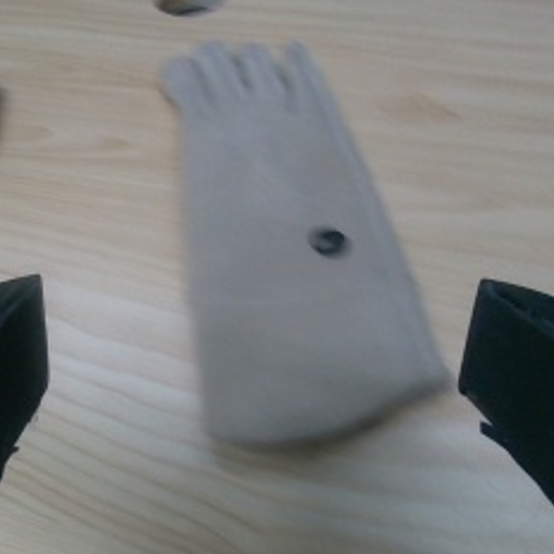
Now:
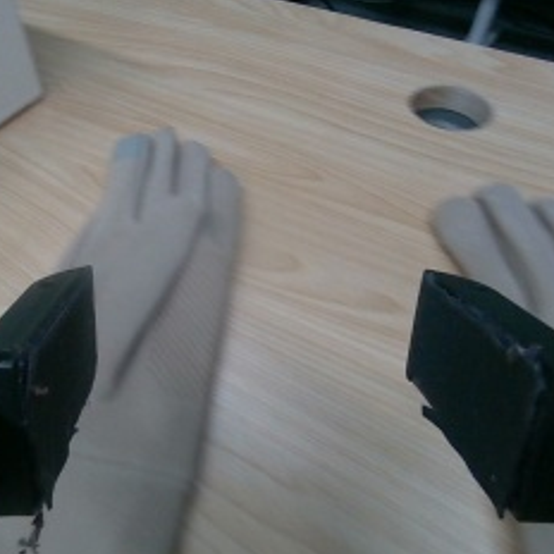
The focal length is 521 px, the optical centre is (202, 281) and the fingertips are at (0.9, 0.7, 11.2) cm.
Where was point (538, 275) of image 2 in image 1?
[220, 94]
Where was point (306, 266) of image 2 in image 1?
[54, 132]
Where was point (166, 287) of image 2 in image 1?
out of view
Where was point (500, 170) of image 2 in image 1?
[221, 37]
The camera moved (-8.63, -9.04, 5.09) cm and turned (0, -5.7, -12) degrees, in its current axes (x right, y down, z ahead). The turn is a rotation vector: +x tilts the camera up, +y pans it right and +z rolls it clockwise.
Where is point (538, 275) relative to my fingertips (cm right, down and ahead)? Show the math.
Match in image 1: (220, 94)
Lens distortion: small
Corrected for the turn = (220, 94) rotated by (0, 5.7, 12) degrees = (311, 105)
Shift in x = 311 - 538 = -227 px
Pixels from centre = 311 - 202 = 109 px
Depth = (focal length · move right - pixels from centre · move ahead) / shift = (521 · (-8.63) - 109 · 5.09) / (-227) = (-4496.23 - 554.81) / (-227) = -5051.04 / (-227) = 22.3 cm
Right of the camera = (x - centre x) · depth / focal length = (538 - 202) · 22.3 / 521 = 14.4 cm
Down from the camera = (y - centre y) · depth / focal length = (275 - 281) · 22.3 / 521 = -0.3 cm
From the fingertips = (right, down, depth) - fingertips = (14.4, -0.3, 22.3) - (0.9, 0.7, 11.2) = (13.5, -1.0, 11.1) cm
Between the fingers? no
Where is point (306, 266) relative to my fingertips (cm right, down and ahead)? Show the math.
Match in image 1: (54, 132)
Lens distortion: small
Corrected for the turn = (54, 132) rotated by (0, 5.7, 12) degrees = (141, 113)
Shift in x = 141 - 306 = -165 px
Pixels from centre = 141 - 202 = -61 px
Depth = (focal length · move right - pixels from centre · move ahead) / shift = (521 · (-8.63) - (-61) · 5.09) / (-165) = (-4496.23 - (-310.49)) / (-165) = -4185.74 / (-165) = 25.4 cm
Right of the camera = (x - centre x) · depth / focal length = (306 - 202) · 25.4 / 521 = 5.1 cm
Down from the camera = (y - centre y) · depth / focal length = (266 - 281) · 25.4 / 521 = -0.7 cm
From the fingertips = (right, down, depth) - fingertips = (5.1, -0.7, 25.4) - (0.9, 0.7, 11.2) = (4.2, -1.4, 14.2) cm
Between the fingers? no
